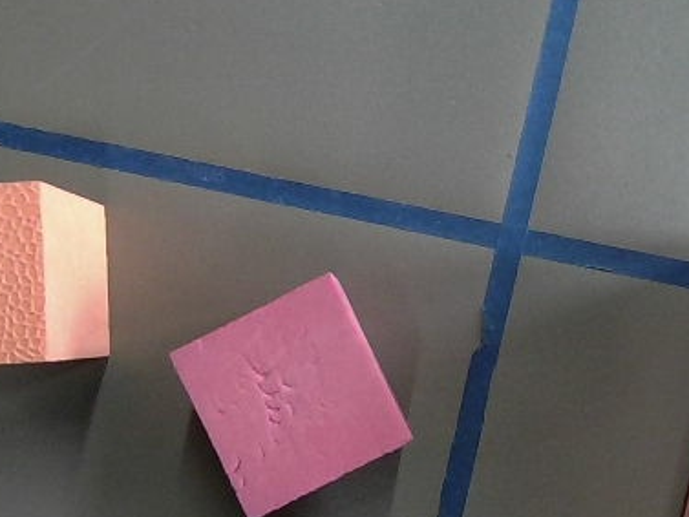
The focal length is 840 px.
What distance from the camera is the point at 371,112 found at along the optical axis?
1.094ft

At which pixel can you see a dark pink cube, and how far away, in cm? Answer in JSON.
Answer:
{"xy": [291, 397], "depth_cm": 27.1}

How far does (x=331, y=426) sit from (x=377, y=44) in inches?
6.01

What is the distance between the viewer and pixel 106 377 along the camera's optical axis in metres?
0.332

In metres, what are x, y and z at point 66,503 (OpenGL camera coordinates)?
(-0.111, -0.098, -0.330)

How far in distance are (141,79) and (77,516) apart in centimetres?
17.6

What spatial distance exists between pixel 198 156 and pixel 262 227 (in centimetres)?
3.8

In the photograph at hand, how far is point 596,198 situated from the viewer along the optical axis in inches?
12.85

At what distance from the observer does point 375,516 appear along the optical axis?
12.72 inches

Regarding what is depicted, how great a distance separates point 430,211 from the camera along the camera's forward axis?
1.080 feet

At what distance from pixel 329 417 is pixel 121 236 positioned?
122 millimetres

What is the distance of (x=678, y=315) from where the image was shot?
32.2cm

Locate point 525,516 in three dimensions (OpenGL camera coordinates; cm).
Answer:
(7.0, -9.9, -32.0)

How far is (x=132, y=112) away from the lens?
339mm

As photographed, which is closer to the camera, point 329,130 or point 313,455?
point 313,455

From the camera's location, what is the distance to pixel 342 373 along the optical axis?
0.887 ft

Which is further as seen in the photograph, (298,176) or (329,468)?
(298,176)
